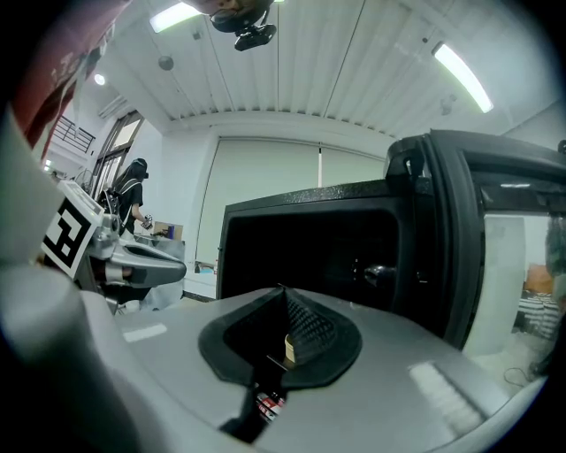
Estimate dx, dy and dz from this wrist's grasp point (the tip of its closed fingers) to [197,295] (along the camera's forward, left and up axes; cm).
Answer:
(141.1, 120.0, -93.0)

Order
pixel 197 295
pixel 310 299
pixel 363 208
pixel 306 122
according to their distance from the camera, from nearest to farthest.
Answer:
pixel 310 299, pixel 363 208, pixel 197 295, pixel 306 122

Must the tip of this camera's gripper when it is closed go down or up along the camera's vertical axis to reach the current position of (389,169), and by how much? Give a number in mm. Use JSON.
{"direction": "up", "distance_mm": 104}

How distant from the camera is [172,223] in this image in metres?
1.68

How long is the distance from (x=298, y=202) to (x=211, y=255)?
2076 mm

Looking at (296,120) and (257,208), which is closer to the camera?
(257,208)

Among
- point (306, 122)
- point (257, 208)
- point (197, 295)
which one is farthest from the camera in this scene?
point (306, 122)

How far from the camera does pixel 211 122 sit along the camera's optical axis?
6.074 feet

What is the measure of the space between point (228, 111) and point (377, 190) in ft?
9.47

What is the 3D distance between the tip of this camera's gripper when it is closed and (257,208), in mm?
160

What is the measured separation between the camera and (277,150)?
2.13 m

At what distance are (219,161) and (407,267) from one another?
2.59 m

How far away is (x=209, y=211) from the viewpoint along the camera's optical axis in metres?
1.94

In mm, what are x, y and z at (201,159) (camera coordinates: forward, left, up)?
(1846, 1372, 1047)

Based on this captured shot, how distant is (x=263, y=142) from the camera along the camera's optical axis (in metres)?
2.15

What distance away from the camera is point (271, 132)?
2064mm

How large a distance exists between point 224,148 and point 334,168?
2.00 metres

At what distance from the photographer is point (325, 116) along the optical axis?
192.5cm

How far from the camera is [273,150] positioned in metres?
2.13

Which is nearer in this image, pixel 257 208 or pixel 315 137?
pixel 257 208

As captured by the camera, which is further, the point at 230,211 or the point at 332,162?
the point at 332,162

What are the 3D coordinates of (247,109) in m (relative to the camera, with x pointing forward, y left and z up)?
(1.872, 0.670, 2.012)

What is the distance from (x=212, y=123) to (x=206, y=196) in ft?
4.37

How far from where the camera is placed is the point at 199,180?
1.83 metres

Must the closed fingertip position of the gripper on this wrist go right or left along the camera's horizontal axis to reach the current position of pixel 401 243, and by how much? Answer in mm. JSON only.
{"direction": "right", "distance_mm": 115}

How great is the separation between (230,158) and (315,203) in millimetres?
2413

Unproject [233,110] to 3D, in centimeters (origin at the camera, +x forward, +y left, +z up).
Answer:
(185.7, 92.9, 202.0)
